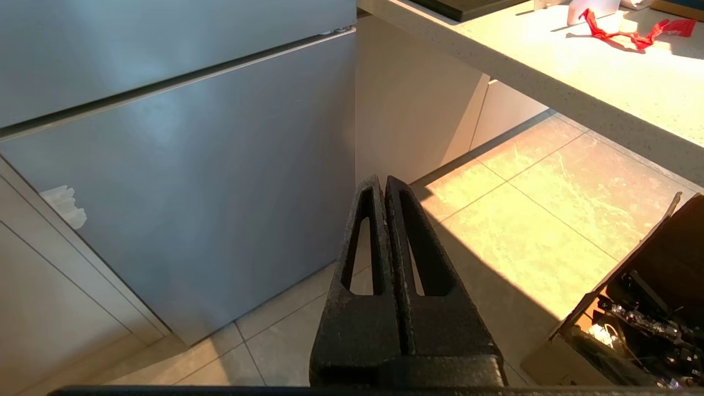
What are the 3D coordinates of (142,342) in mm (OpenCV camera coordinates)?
(-618, 429, 1049)

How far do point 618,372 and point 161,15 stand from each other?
50.89 inches

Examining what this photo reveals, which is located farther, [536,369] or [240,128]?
[536,369]

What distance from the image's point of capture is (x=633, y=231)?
1321mm

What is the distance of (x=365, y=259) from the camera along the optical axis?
1.233m

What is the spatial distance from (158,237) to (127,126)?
262 mm

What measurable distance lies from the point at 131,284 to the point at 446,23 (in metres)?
0.822

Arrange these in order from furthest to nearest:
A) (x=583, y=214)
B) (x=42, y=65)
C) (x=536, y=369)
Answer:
(x=583, y=214) → (x=536, y=369) → (x=42, y=65)

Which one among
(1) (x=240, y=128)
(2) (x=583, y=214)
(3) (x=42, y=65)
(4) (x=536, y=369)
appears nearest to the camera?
(3) (x=42, y=65)

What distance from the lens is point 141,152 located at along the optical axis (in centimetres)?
61.3

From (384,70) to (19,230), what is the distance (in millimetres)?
839

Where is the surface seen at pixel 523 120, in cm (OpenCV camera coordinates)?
(77.4, -35.0, 159.1)

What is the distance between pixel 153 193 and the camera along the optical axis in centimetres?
67.4

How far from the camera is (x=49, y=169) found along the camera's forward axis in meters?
0.548

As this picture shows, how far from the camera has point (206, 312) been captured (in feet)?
3.259

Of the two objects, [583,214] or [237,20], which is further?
[583,214]

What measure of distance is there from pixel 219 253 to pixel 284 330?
0.372m

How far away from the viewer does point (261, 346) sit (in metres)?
1.067

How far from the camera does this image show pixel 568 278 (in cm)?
120.1

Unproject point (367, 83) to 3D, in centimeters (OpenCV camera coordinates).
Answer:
(3.9, -29.0, 90.6)

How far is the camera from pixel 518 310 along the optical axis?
1.125 metres

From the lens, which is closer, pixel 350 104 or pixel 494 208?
pixel 350 104

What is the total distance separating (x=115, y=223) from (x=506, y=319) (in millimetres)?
1079
